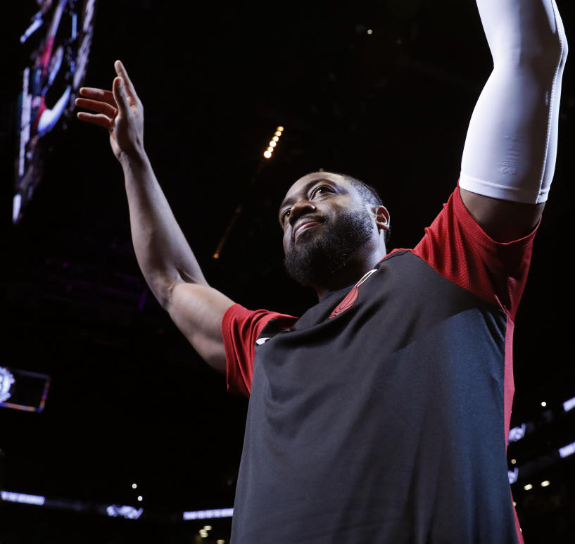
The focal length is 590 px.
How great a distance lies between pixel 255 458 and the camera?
0.95m

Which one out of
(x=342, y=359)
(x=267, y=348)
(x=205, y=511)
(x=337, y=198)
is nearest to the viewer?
(x=342, y=359)

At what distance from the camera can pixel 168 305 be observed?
1437 mm

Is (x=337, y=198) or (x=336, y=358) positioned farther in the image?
(x=337, y=198)

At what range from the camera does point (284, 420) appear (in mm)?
914

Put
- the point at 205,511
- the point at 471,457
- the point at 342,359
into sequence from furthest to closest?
1. the point at 205,511
2. the point at 342,359
3. the point at 471,457

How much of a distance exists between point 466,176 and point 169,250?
803mm

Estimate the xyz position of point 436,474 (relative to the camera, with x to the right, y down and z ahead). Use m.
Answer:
(0.19, 0.25, 0.75)

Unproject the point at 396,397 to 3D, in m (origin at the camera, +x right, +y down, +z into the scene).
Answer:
(0.15, 0.17, 0.82)

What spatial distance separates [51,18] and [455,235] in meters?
3.62

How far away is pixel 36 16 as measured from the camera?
4315 millimetres

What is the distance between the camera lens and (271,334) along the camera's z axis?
1198 mm

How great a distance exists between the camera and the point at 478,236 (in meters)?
0.86

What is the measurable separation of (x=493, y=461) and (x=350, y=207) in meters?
0.67

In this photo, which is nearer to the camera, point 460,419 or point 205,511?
point 460,419

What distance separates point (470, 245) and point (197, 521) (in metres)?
13.4

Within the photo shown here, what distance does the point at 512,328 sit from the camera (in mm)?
940

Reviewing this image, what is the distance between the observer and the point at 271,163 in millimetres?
5128

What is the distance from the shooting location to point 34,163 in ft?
11.3

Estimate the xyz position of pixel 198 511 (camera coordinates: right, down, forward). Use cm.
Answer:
(-190, 512, 1276)

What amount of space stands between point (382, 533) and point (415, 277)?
0.37m

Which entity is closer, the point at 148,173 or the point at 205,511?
the point at 148,173

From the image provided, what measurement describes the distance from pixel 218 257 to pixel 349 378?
550cm
